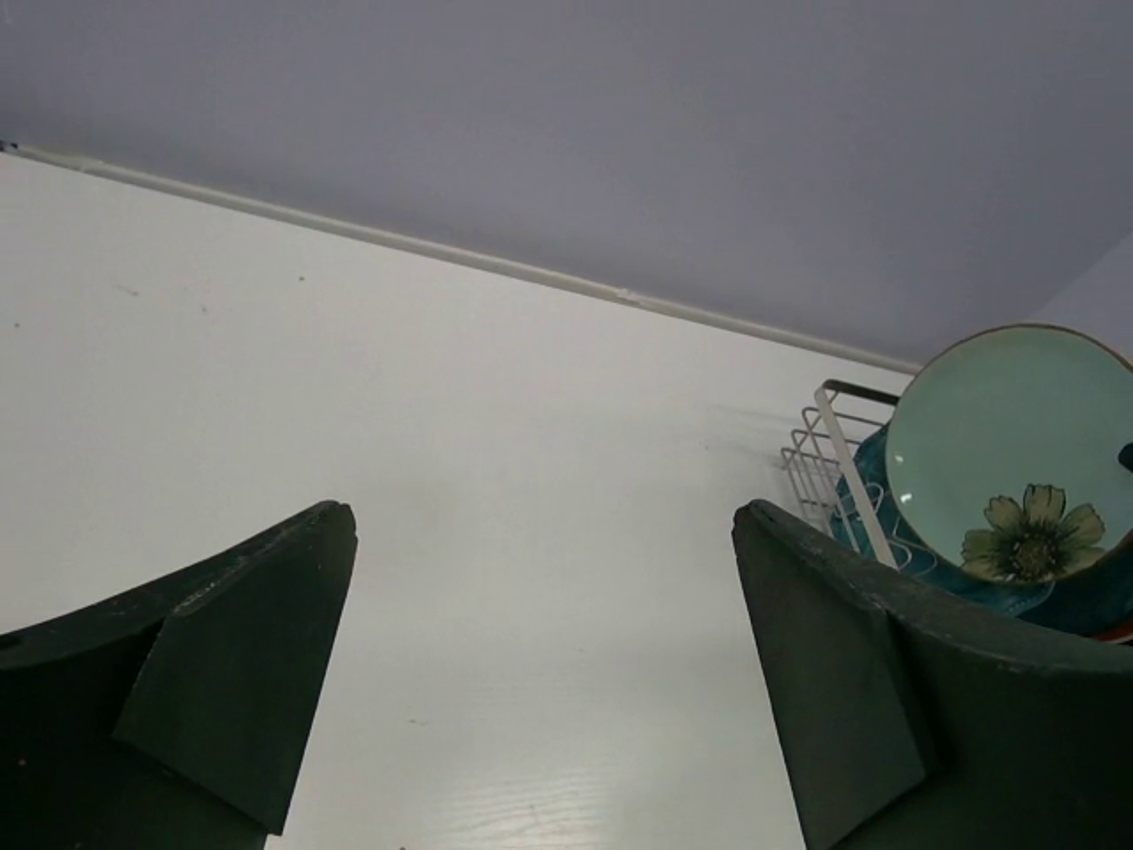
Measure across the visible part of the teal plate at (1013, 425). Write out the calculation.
Actual size ≈ 19.4 cm
Opposite edges: (1009, 326), (1009, 581)
Size in the image = 581 - 326 = 255 px
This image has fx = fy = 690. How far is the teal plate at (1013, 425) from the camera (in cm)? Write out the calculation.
Distance = focal length · actual size / size in the image = 690 · 19.4 / 255 = 52.5 cm
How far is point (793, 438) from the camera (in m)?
0.719
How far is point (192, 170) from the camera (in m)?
0.629
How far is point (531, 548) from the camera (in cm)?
52.6
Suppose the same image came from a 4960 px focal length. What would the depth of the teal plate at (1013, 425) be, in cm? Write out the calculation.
Distance = focal length · actual size / size in the image = 4960 · 19.4 / 255 = 377.3 cm
